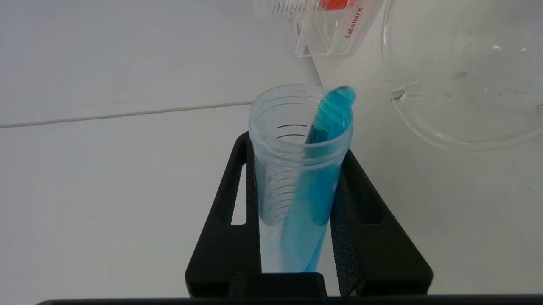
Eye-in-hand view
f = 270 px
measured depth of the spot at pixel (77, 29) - 0.40 m.
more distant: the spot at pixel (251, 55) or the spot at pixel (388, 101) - The spot at pixel (251, 55).
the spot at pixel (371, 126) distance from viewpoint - 0.34 m.
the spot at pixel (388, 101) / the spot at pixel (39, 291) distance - 0.40 m.
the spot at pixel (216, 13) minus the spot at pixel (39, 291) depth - 0.20 m.
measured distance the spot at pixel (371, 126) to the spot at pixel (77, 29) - 0.44 m.
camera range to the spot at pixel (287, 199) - 0.10 m.
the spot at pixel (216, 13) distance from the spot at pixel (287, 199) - 0.45 m.
